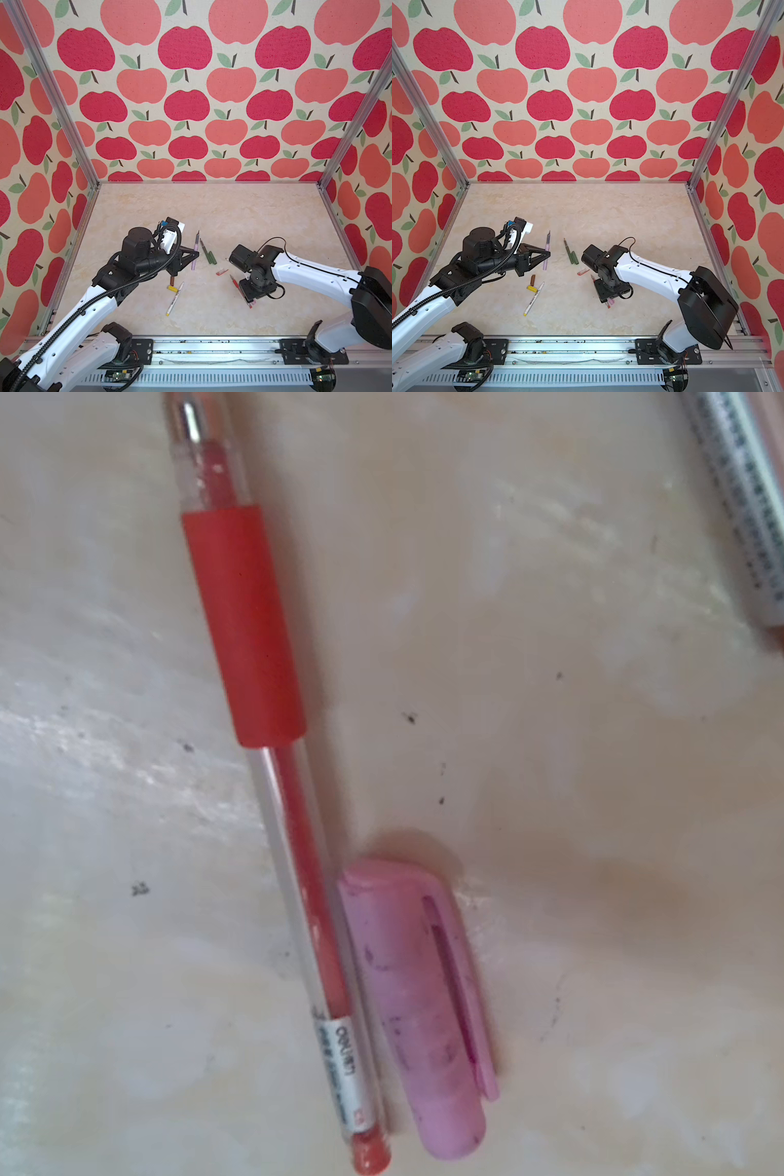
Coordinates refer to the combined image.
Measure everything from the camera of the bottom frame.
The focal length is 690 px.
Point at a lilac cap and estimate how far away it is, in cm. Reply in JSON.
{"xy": [423, 1010], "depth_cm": 12.0}
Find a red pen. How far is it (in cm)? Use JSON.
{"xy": [261, 702], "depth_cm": 9.7}
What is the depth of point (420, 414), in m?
0.091
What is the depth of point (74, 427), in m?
0.090
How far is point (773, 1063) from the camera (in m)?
0.142
